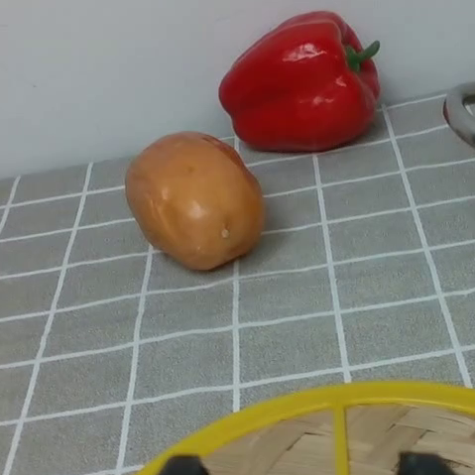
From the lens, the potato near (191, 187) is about 39.5 centimetres away.
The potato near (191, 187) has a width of 5.6 centimetres.
